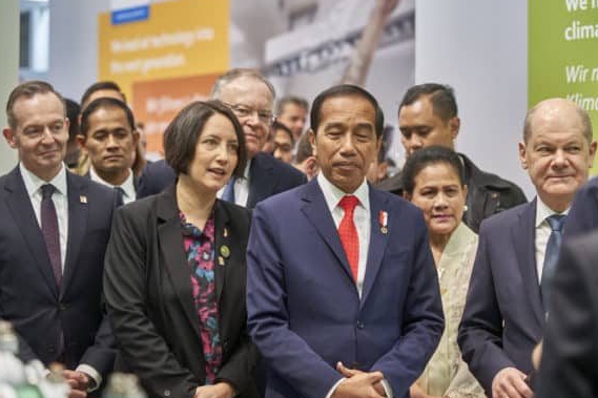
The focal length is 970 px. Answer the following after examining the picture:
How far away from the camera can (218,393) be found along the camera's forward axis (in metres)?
3.21

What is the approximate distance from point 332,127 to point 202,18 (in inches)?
206

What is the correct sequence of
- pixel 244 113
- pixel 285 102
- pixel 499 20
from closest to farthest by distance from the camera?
1. pixel 244 113
2. pixel 499 20
3. pixel 285 102

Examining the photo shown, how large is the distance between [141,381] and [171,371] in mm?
152

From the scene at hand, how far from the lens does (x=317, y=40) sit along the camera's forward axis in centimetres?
734

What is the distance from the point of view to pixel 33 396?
138 cm

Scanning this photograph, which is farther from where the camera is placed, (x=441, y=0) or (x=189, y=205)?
(x=441, y=0)

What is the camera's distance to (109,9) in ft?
29.1

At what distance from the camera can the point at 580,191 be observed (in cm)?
168

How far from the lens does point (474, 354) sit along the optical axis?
316cm

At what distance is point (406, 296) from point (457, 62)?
7.93ft

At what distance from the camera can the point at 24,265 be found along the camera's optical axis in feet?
11.5

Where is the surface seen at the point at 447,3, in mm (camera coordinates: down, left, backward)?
(-1082, -820, -5345)

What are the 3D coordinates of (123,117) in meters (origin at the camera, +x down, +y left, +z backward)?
(-0.42, 0.89, -4.91)

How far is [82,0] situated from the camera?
29.3ft

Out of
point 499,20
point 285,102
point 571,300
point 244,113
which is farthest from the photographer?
point 285,102

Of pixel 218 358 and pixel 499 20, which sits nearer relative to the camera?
pixel 218 358

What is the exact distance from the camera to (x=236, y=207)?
3598 millimetres

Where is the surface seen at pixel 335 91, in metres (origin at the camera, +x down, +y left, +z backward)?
(-0.37, -0.13, -3.30)

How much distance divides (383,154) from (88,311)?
2447mm

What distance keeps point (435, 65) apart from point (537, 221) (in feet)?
7.76

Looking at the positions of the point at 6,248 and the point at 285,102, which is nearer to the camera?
the point at 6,248

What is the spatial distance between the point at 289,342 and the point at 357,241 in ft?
1.41
